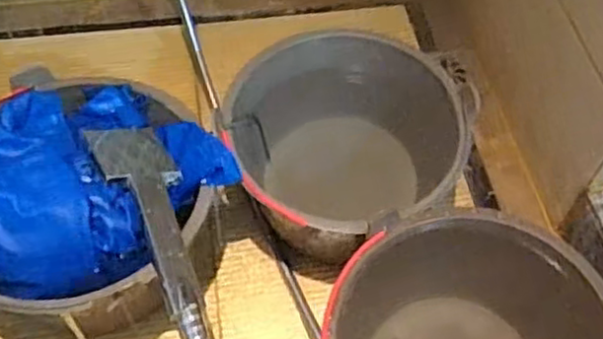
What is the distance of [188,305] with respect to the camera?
24.94 inches

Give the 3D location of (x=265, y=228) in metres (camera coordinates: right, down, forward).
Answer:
(-0.043, 0.074, 0.888)

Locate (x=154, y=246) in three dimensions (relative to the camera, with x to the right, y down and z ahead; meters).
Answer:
(-0.136, 0.071, 0.657)

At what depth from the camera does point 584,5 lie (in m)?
0.749

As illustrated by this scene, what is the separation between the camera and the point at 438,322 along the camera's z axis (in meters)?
0.761

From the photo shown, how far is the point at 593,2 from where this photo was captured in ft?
2.394

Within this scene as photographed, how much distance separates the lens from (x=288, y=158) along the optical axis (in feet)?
2.930

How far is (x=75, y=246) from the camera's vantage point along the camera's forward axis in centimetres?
65.6

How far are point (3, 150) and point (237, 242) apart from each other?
306 mm

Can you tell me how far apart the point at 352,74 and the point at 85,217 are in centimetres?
37.9

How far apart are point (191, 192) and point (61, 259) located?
13.7 centimetres

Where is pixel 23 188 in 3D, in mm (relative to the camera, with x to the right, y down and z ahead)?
(-256, 16, 658)

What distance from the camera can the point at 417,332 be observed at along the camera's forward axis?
76.0 centimetres

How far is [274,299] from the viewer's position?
2.778 ft

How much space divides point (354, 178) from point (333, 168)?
1.28 inches

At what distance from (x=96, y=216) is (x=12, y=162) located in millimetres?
97

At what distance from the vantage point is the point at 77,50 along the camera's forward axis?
41.86 inches
